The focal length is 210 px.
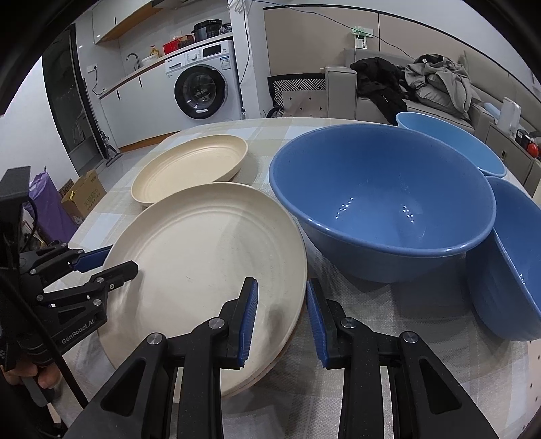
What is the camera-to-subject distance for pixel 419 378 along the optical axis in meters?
0.041

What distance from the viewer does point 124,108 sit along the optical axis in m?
1.601

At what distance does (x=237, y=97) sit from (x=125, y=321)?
5.975ft

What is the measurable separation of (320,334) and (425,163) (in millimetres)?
205

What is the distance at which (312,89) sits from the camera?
5.853 ft

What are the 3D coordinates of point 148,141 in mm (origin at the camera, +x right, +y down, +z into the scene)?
(-1609, -1125, 1978)

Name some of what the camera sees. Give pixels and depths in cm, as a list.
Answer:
- wide cream plate (203, 257): 18.6 cm

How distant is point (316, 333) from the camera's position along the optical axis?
80 mm

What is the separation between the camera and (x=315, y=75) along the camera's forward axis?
1.648 meters

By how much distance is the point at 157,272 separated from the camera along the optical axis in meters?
0.181

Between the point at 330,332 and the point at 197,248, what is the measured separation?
0.523ft

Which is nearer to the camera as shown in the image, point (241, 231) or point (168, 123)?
point (241, 231)

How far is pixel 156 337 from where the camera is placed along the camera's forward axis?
0.198 ft

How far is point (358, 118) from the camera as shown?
1256 mm

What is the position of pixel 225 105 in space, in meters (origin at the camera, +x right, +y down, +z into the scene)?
(-0.482, -1.129, 1.525)

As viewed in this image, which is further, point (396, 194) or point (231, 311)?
point (396, 194)

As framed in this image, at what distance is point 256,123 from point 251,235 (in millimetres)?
404

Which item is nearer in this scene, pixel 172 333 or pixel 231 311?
pixel 231 311
